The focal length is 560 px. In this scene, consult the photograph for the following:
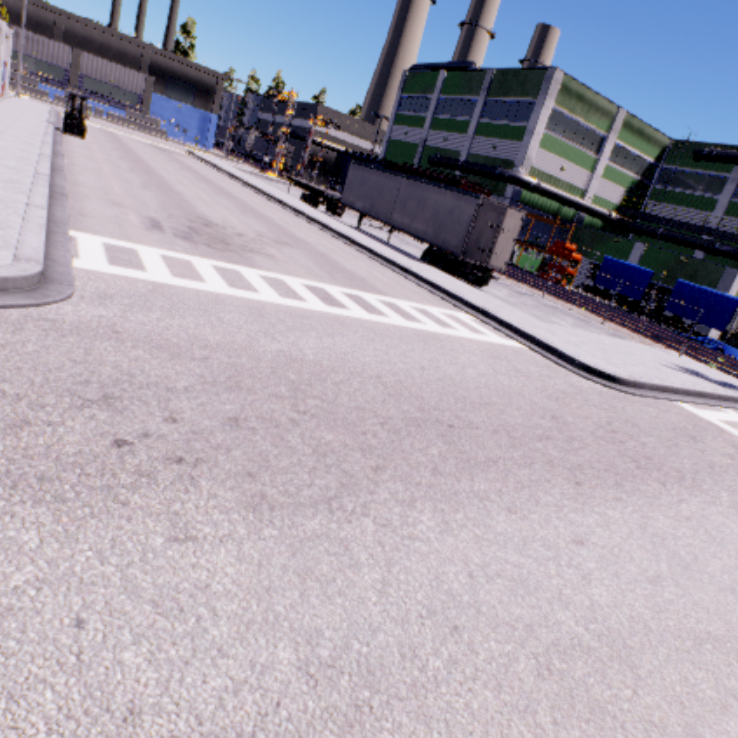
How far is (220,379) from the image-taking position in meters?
6.96

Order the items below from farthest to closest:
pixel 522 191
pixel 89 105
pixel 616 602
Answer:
pixel 89 105
pixel 522 191
pixel 616 602

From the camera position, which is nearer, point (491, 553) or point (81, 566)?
point (81, 566)

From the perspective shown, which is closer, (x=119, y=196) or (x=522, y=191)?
(x=119, y=196)

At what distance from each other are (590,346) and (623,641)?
543 inches

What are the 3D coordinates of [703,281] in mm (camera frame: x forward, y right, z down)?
(38207, 24183, -6291)

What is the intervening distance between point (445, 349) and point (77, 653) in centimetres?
957

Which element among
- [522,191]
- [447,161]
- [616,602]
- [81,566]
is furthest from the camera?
[447,161]

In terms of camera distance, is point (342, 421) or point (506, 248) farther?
point (506, 248)

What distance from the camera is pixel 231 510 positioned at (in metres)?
4.52

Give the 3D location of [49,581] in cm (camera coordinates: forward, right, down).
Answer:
(342, -184, 125)

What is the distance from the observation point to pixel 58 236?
432 inches

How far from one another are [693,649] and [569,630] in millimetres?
1177

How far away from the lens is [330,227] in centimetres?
2776

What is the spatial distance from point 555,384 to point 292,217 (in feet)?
68.6

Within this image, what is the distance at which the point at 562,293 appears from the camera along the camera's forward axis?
31.2 metres

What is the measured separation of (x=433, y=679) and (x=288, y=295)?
9.77 metres

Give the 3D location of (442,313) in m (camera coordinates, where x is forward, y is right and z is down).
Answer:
(15.98, 2.16, -1.59)

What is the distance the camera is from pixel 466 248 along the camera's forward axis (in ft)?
80.4

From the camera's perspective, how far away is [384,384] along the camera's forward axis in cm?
851

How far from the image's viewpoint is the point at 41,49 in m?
71.1

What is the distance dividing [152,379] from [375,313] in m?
7.43

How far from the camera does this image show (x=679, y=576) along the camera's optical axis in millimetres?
5395
